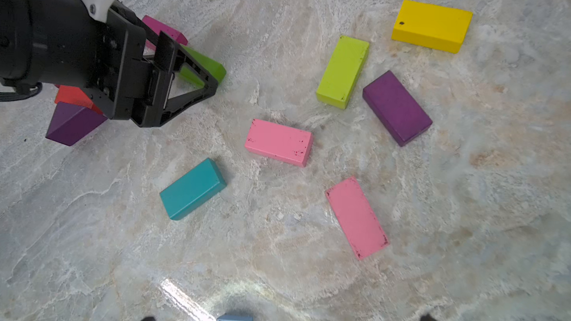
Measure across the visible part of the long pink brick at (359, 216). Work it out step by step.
Actual size ≈ 2.9 cm
Endpoints: (340, 226), (372, 210)
Size in the image = √((372 - 340)² + (226 - 210)²) = 36 px
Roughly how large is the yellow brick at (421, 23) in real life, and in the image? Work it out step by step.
Actual size ≈ 6.0 cm
Endpoints: (397, 18), (465, 33)
Size in the image = √((465 - 397)² + (33 - 18)²) = 70 px
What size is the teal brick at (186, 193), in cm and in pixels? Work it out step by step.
Actual size ≈ 6.3 cm
Endpoints: (166, 209), (219, 170)
Size in the image = √((219 - 166)² + (209 - 170)²) = 66 px
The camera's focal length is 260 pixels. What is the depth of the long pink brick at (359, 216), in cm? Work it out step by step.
Depth = focal length × actual size / size in the image = 260 × 2.9 / 36 = 20.9 cm
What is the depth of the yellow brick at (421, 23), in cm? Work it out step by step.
Depth = focal length × actual size / size in the image = 260 × 6.0 / 70 = 22.3 cm
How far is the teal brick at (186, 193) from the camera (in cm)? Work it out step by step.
Depth = focal length × actual size / size in the image = 260 × 6.3 / 66 = 24.8 cm
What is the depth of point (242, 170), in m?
0.265
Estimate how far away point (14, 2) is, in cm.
14.6
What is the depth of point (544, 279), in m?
0.197
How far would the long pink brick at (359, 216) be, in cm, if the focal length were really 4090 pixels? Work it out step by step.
Depth = focal length × actual size / size in the image = 4090 × 2.9 / 36 = 329.5 cm
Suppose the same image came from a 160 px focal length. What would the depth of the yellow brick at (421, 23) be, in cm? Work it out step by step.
Depth = focal length × actual size / size in the image = 160 × 6.0 / 70 = 13.7 cm
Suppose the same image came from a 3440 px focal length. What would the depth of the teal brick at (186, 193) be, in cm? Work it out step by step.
Depth = focal length × actual size / size in the image = 3440 × 6.3 / 66 = 328.4 cm
